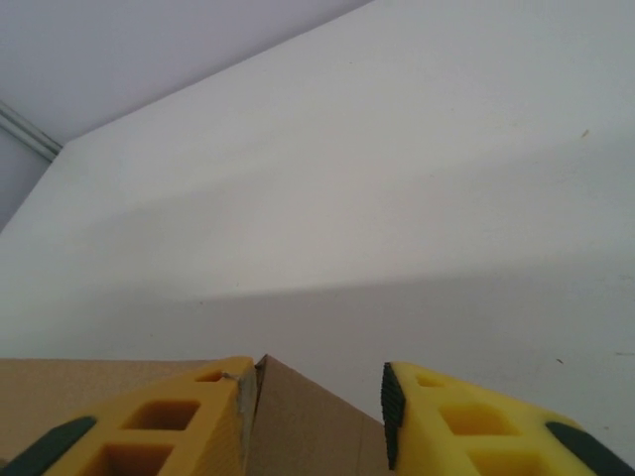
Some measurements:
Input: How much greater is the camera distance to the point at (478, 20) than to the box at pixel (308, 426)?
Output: Roughly 0.170 meters
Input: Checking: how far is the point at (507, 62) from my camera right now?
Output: Roughly 0.257 meters
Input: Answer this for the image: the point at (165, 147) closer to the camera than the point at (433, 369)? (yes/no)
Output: No
